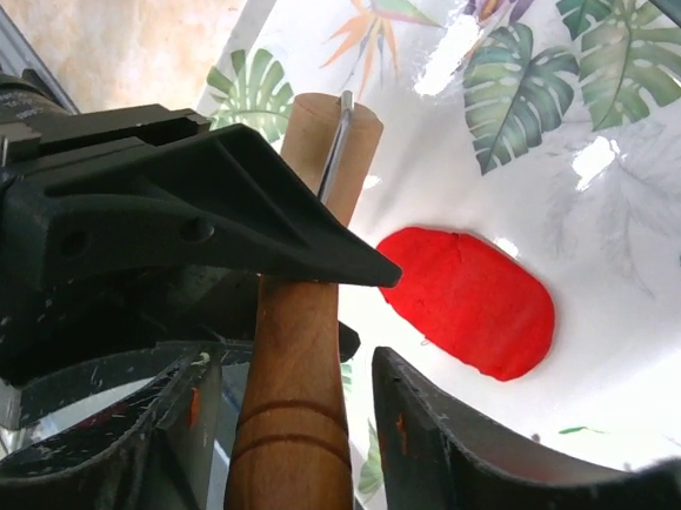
**Question:** Taking horizontal pixel position as a number rising toward the right, does the red dough score higher than the wooden rolling pin?
A. no B. yes
**Answer:** B. yes

**Question:** If the arm must approach the wooden rolling pin from the side without crossing over the red dough in the image, should it come from the left or right?
A. left B. right
**Answer:** A. left

**Question:** Is the leaf-print tray at (582, 146) neither left of the centre nor in the exact middle of the photo?
A. no B. yes
**Answer:** B. yes

